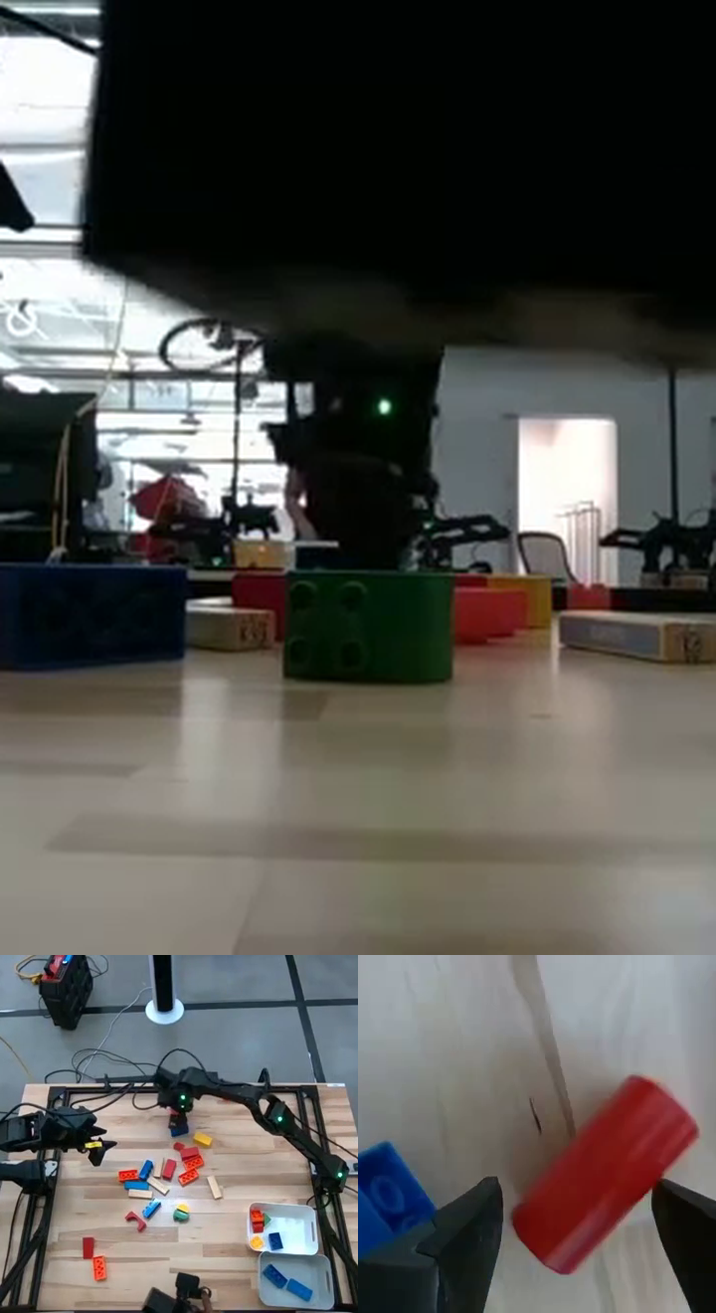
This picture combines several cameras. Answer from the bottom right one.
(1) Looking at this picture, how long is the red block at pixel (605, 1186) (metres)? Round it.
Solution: Approximately 0.06 m
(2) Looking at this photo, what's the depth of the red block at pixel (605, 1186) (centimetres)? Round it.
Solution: Approximately 9 cm
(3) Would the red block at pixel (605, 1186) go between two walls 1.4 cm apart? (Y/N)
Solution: N
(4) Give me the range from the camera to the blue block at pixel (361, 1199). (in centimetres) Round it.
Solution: Approximately 9 cm
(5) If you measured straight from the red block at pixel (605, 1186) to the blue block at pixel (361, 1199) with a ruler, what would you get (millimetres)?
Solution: Approximately 68 mm
